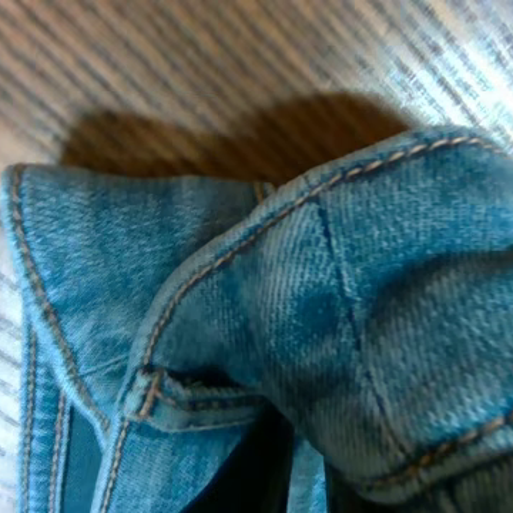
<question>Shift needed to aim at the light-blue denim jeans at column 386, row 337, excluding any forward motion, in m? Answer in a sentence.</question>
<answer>To face the light-blue denim jeans head-on, the hand should translate 0.012 m to the right and 0.033 m up.</answer>
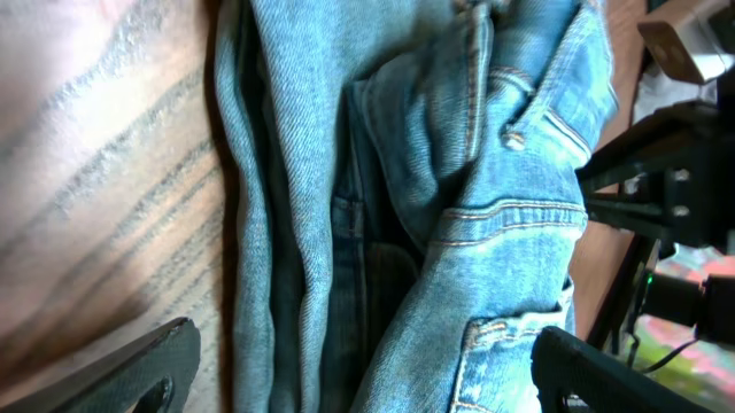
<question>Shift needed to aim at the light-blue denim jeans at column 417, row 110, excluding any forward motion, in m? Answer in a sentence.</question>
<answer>To face the light-blue denim jeans head-on, the hand should translate 0.014 m to the right and 0.051 m up.</answer>
